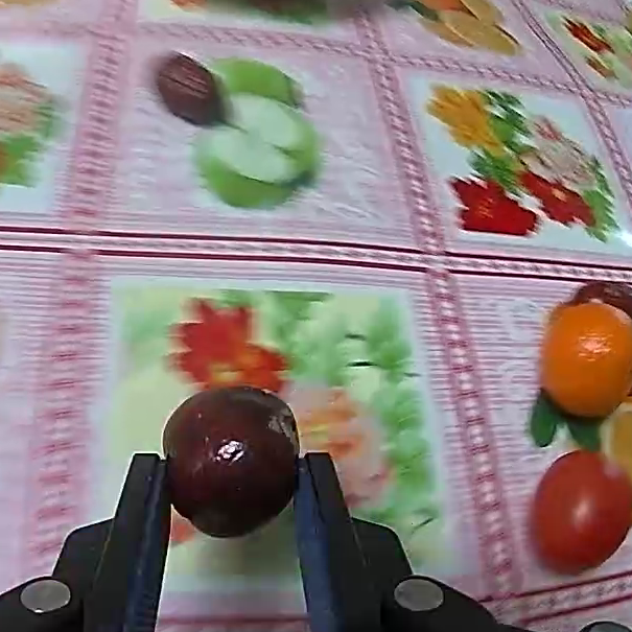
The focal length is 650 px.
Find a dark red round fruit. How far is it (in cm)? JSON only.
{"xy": [230, 474], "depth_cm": 11.1}
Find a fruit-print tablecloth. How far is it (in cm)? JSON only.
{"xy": [51, 248], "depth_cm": 20.4}
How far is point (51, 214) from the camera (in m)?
0.211
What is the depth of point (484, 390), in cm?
19.4
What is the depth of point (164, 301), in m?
0.198
